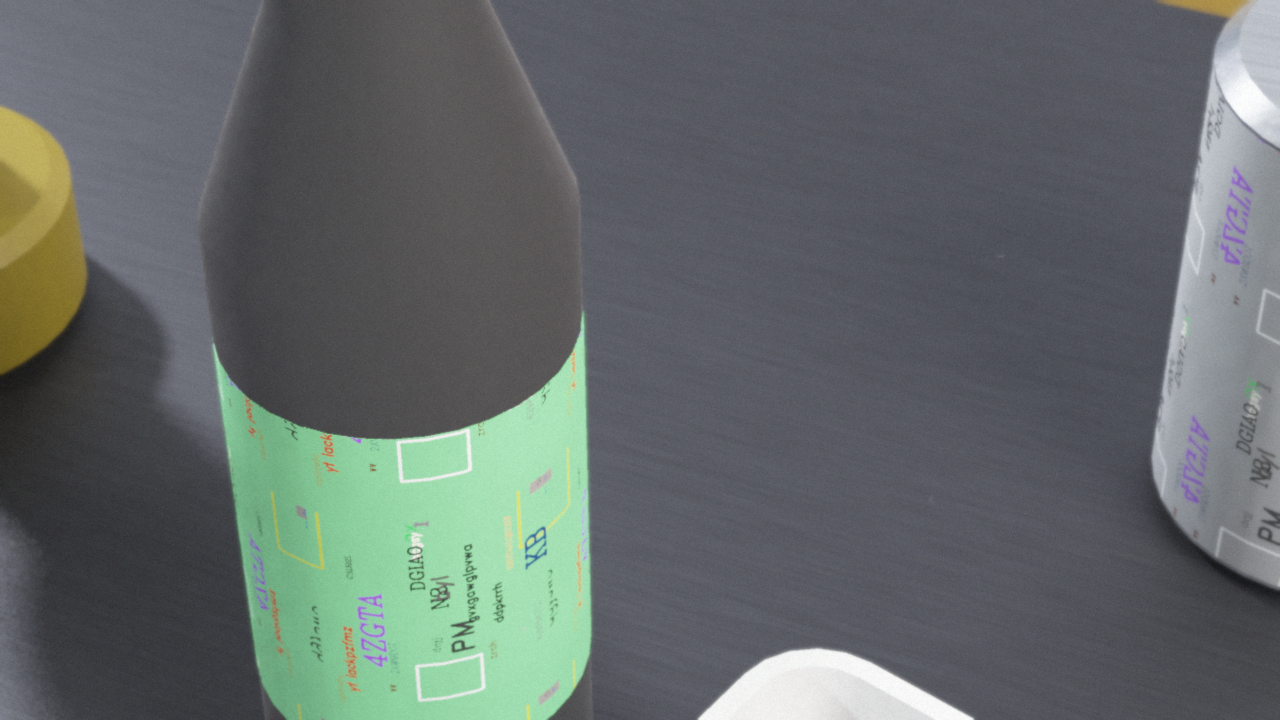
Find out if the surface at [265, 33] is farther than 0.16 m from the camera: yes
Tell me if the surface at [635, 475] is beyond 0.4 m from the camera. yes
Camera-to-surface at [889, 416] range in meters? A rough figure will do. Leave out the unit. 0.60
